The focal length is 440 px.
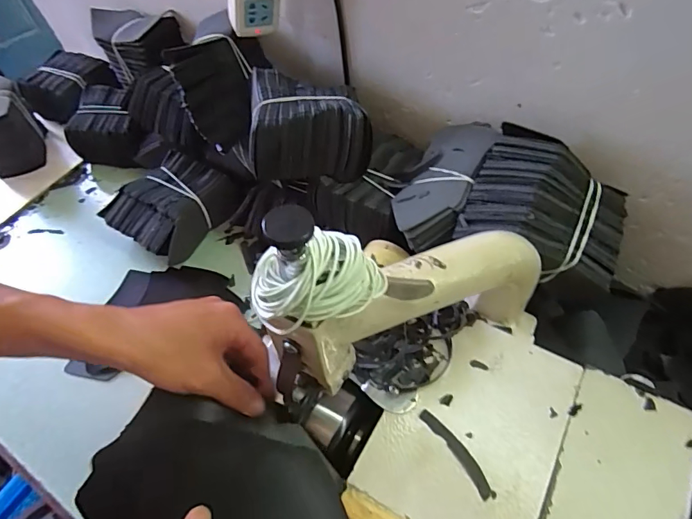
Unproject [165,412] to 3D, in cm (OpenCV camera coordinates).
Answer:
(-13.5, 11.4, 33.3)

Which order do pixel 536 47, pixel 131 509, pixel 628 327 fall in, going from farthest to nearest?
1. pixel 628 327
2. pixel 536 47
3. pixel 131 509

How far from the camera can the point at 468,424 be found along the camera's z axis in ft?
1.169

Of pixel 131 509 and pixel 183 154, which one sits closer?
pixel 131 509

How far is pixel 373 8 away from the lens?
1.594 feet

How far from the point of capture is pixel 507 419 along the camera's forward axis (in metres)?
0.358

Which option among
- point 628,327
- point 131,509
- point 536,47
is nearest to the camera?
point 131,509

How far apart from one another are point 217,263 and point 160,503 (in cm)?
37.4

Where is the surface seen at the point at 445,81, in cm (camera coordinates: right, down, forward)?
(11.1, -19.8, 49.6)

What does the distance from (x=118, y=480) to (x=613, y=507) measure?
0.353 m

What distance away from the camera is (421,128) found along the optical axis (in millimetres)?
555

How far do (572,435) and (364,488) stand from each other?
16.9 cm

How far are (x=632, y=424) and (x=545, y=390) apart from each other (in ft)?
0.223

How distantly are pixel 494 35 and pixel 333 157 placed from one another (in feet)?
0.648

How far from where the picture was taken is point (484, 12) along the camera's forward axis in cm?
41.4

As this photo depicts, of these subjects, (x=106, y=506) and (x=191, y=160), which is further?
(x=191, y=160)

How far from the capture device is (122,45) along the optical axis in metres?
0.664

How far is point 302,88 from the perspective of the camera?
1.666 ft

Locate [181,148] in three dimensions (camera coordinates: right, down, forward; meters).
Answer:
(-0.238, -0.161, 0.643)

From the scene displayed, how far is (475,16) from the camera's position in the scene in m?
0.422

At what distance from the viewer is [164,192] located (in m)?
0.615

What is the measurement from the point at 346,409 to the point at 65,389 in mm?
382

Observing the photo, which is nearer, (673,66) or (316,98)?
(673,66)
